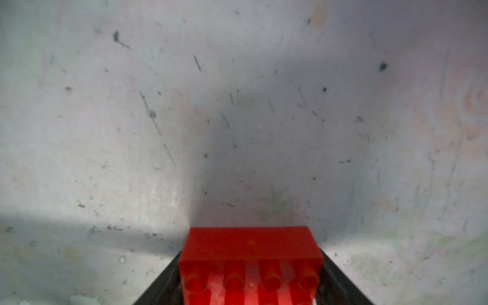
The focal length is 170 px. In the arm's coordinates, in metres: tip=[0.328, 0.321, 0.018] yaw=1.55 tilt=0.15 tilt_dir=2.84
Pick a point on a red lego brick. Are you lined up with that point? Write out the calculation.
Red lego brick: pixel (250, 248)
Going straight down, the gripper lands at: (247, 255)
Error right in the picture ≈ 0.001 m
Error up in the picture ≈ 0.017 m
Picture right, in the arm's axes = (cos(yaw), sin(yaw)) = (cos(1.55), sin(1.55)) = (0.021, 1.000)
Picture up, in the arm's axes = (-sin(yaw), cos(yaw)) = (-1.000, 0.021)
Move = error right · picture right + error up · picture up = 0.001 · (0.021, 1.000) + 0.017 · (-1.000, 0.021) = (-0.017, 0.001) m
Target = tip + move = (0.328, 0.321) + (-0.017, 0.001) = (0.311, 0.322) m
Distance to move = √((-0.017)² + 0.001²) = 0.017 m
Lined up (within 0.02 m)? 0.017 < 0.02, so yes
